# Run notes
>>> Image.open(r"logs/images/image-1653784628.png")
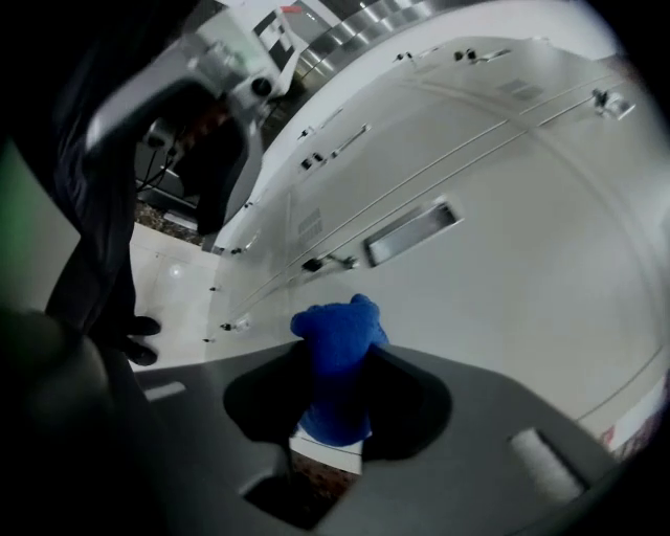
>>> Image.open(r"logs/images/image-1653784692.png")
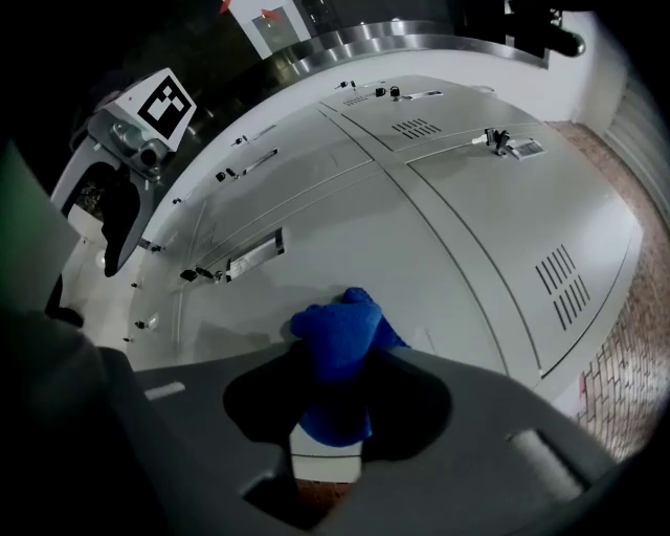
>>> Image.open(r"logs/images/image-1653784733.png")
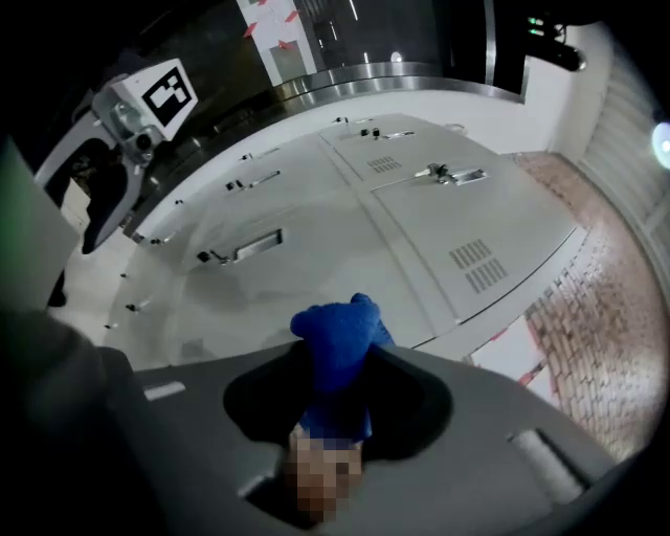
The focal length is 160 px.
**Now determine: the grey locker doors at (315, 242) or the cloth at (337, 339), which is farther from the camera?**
grey locker doors

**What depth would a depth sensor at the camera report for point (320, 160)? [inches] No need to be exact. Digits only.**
16

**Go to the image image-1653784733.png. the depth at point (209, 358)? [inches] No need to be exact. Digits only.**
7

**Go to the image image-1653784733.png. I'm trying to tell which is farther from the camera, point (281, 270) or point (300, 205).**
point (300, 205)

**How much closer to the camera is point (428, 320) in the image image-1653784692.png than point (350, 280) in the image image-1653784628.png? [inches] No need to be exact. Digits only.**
3

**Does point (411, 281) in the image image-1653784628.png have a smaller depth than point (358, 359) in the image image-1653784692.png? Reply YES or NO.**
NO.

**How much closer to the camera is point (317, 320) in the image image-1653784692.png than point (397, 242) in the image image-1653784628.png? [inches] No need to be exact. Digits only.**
3

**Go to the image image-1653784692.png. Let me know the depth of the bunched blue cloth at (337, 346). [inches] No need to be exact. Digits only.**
3

